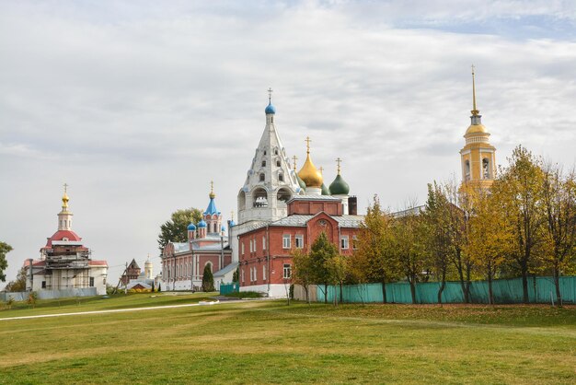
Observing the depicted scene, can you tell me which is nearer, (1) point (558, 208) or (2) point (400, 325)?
(2) point (400, 325)

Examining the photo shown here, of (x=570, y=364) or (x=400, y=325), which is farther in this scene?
(x=400, y=325)

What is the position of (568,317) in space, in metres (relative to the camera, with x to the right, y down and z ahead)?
(11.17, 4.97, 29.20)

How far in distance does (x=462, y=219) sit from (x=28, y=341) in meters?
26.8

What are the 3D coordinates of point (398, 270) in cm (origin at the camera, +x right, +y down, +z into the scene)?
(672, 471, 4441)

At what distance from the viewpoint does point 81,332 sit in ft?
104

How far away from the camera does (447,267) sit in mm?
47562

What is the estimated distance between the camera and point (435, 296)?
150 ft

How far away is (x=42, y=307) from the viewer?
7900 cm

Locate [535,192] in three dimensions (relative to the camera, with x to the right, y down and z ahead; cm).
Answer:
(1284, 2, 3806)

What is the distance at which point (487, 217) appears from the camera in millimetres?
39156

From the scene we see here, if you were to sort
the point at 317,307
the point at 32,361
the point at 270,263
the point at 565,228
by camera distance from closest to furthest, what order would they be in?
1. the point at 32,361
2. the point at 565,228
3. the point at 317,307
4. the point at 270,263

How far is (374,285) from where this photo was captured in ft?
163

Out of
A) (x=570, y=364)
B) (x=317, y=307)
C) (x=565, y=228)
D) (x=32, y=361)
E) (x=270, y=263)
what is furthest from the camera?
(x=270, y=263)

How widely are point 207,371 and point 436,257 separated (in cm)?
3082

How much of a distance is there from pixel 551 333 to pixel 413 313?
12627 mm

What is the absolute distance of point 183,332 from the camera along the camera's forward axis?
2928 centimetres

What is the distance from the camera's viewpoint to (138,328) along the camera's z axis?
33.1 metres

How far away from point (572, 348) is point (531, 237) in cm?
2111

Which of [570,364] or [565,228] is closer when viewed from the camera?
[570,364]

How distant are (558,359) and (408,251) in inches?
1078

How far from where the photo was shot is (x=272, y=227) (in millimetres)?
66188

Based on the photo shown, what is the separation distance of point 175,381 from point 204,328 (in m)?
16.4
